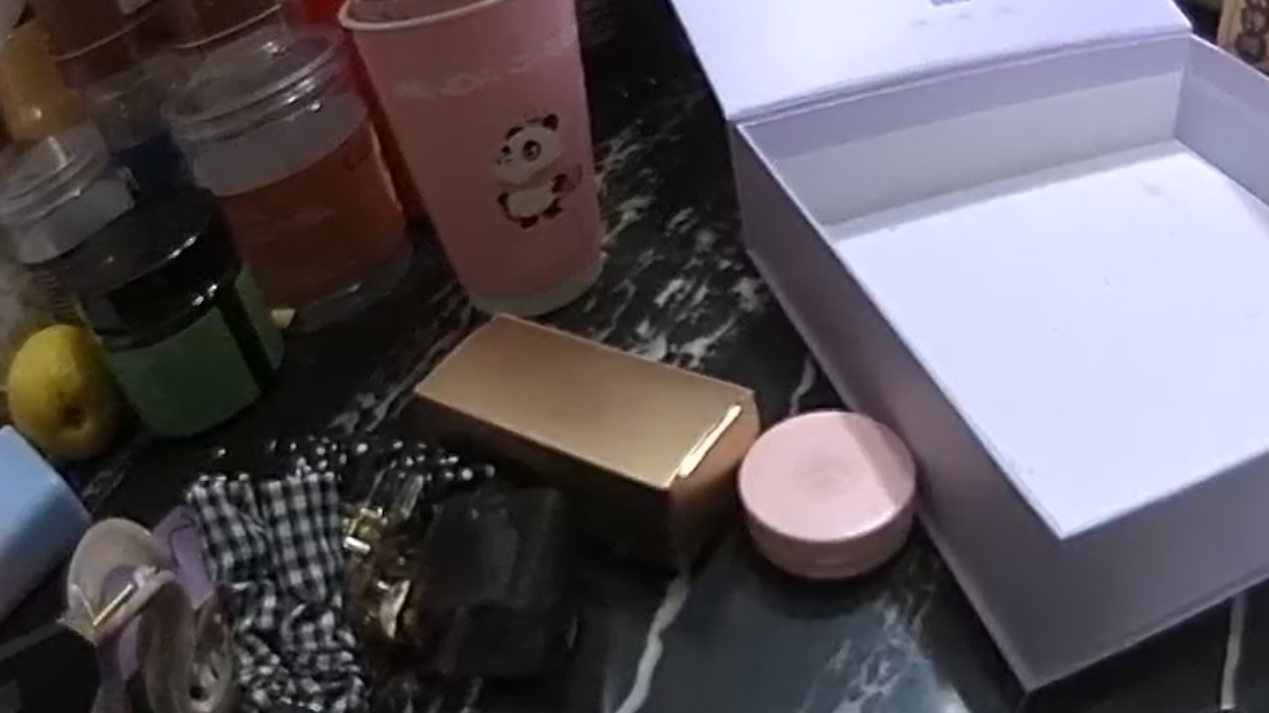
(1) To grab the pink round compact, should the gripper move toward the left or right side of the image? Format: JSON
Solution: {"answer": "right"}
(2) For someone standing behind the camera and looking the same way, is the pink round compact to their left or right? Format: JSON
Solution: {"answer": "right"}
